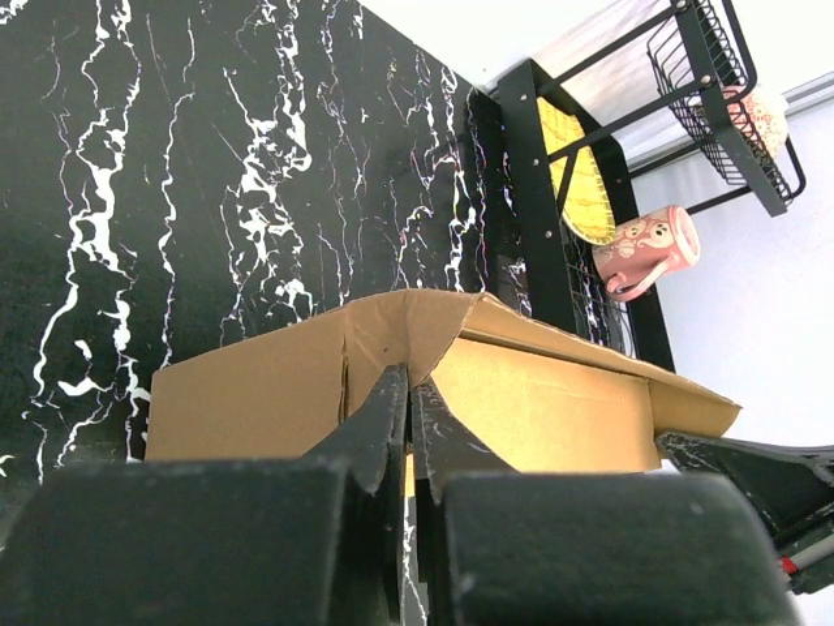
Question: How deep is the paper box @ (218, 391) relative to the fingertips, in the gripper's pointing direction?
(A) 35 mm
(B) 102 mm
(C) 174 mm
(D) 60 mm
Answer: (A) 35 mm

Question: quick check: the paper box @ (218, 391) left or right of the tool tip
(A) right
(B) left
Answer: (B) left

